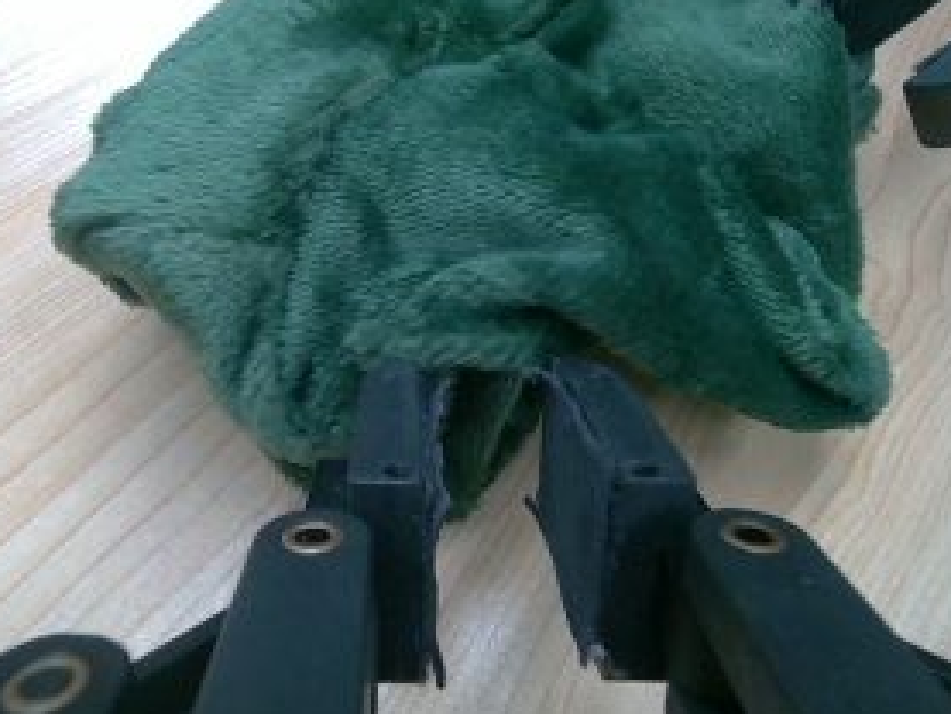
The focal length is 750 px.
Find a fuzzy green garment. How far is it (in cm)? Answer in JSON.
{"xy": [472, 169], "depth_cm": 11.9}
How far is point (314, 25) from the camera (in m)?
0.138
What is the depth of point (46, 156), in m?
0.204
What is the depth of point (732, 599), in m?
0.062
